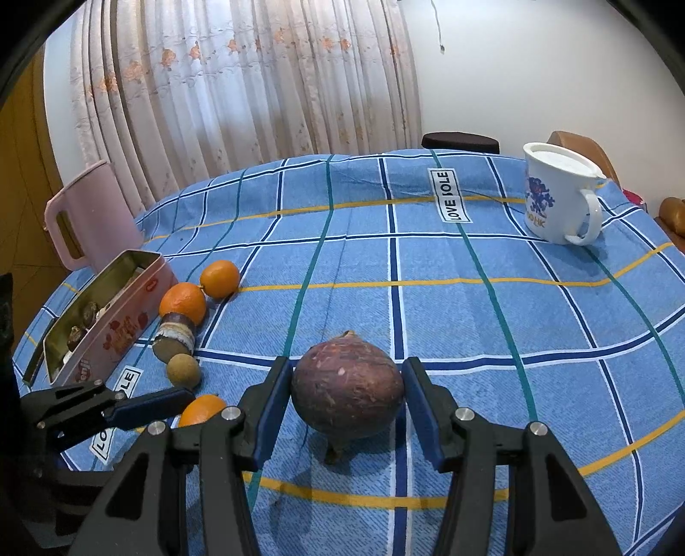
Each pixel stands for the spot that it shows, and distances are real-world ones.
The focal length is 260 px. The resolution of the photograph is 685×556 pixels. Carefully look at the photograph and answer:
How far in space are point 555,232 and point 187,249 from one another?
0.484 metres

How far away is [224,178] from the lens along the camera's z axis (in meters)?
0.398

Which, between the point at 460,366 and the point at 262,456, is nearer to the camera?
the point at 262,456

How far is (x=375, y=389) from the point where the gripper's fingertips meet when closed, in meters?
0.036

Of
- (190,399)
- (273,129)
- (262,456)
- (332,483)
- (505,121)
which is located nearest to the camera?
(262,456)

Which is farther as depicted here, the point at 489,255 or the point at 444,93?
the point at 444,93

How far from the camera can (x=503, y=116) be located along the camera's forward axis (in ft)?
4.984

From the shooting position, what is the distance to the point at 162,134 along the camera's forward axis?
2.416 feet

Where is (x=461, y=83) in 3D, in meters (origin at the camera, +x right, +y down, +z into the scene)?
(0.986, -1.800, 1.531)

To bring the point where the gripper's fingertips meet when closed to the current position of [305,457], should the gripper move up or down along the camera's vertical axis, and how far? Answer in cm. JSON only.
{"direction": "down", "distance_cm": 4.9}

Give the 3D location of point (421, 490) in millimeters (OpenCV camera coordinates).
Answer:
(36, 93, 95)

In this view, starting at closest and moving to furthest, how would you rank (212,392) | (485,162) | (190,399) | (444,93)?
1. (190,399)
2. (212,392)
3. (485,162)
4. (444,93)

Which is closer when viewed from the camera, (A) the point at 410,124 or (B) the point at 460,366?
(B) the point at 460,366

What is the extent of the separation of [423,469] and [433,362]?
0.065m

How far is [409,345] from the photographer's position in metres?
0.162

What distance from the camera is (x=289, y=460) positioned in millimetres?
117

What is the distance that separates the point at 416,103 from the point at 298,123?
1.338 m

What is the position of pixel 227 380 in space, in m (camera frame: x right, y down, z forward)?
(-0.082, 0.059, 0.161)

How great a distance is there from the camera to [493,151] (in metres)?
1.443

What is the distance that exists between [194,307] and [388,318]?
0.158 m

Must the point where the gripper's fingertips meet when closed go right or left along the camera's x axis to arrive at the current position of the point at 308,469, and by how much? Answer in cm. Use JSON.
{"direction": "left", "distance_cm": 2.0}

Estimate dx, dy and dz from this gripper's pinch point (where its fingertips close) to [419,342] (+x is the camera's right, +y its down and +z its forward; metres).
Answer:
(0.046, -0.006, 0.032)

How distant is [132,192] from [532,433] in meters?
1.185

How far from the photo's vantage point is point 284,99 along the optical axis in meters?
1.060

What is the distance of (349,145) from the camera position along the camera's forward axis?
1.528 m

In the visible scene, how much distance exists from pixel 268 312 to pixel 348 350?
0.392 feet

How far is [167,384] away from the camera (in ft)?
0.528
